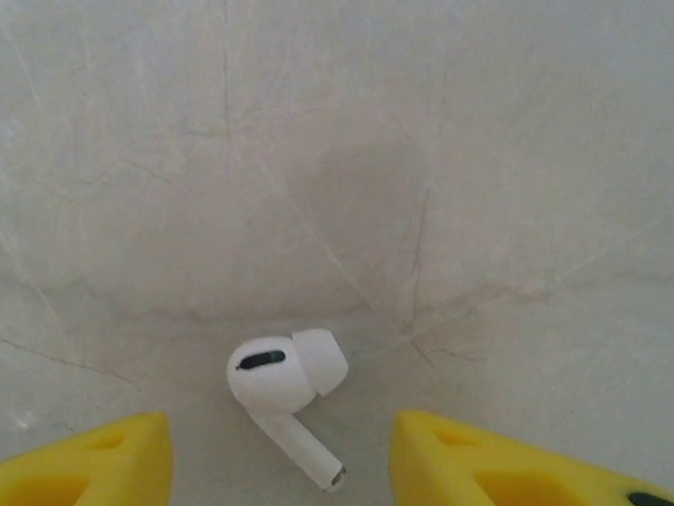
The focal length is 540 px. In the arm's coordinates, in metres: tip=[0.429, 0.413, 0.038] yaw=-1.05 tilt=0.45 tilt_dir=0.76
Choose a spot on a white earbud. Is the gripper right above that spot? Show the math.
White earbud: at (278, 375)
Where the gripper would land: (287, 408)
Offset right in the image ≈ -0.002 m
Offset up in the image ≈ 0.007 m
Image right, in the arm's axes = (cos(yaw), sin(yaw)) = (cos(-1.05), sin(-1.05)) = (0.498, -0.867)
Image up, in the arm's axes = (-sin(yaw), cos(yaw)) = (0.867, 0.498)
Move = offset right * image right + offset up * image up = -0.002 * (0.498, -0.867) + 0.007 * (0.867, 0.498) = (0.005, 0.005) m
Goal = tip + move = (0.429, 0.413) + (0.005, 0.005) = (0.434, 0.418) m
Distance to move = sqrt(0.005^2 + 0.005^2) = 0.007 m
Lined up (within 0.02 m)? 0.007 < 0.02, so yes
